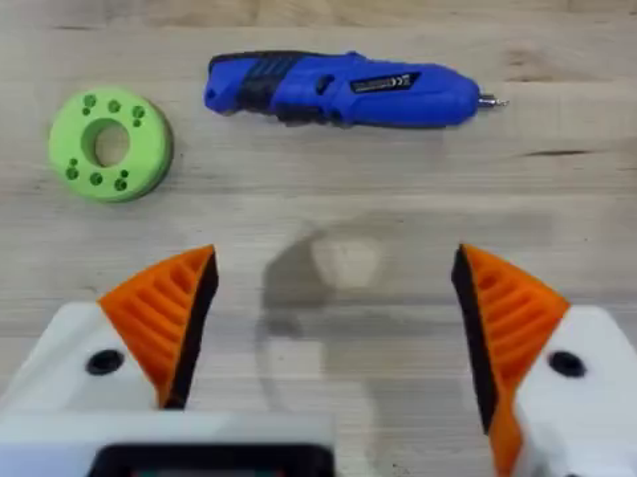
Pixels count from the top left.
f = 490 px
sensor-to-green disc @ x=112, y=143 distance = 39.1 centimeters
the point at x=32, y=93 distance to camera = 39.6 centimeters
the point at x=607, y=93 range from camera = 38.7 centimeters
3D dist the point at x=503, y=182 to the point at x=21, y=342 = 40.7 centimeters
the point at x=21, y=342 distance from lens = 39.3 centimeters
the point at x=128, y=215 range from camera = 39.2 centimeters
